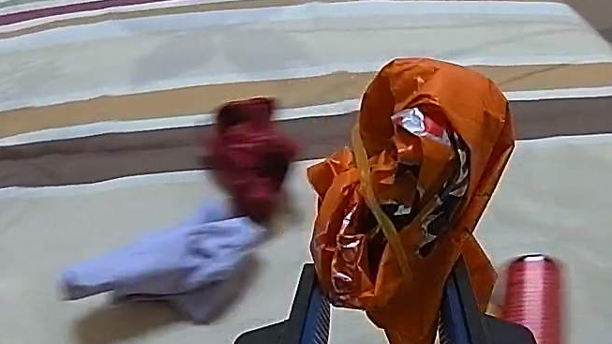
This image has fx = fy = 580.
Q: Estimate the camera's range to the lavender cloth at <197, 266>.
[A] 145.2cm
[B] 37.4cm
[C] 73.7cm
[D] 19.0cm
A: D
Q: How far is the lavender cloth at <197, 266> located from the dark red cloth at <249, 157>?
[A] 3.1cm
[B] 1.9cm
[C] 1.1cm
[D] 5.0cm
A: D
